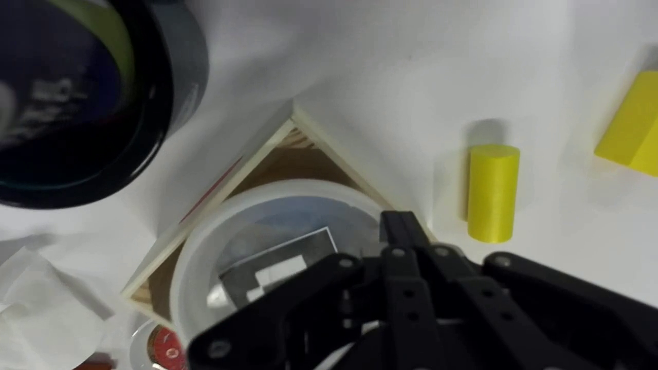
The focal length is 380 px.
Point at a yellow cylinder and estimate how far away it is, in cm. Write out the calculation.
Location: (493, 195)
Edge pixels: (491, 243), (494, 144)
Span in the image = √((494 − 491)² + (243 − 144)²) = 99 px
True span ≈ 6.6 cm
Depth = focal length × true span ÷ span in the image = 380 × 6.6 ÷ 99 = 25.3 cm
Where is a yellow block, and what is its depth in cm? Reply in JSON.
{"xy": [634, 123], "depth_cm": 24.3}
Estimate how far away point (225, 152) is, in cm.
24.0
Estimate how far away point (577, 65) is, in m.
0.24
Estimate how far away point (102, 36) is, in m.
0.11
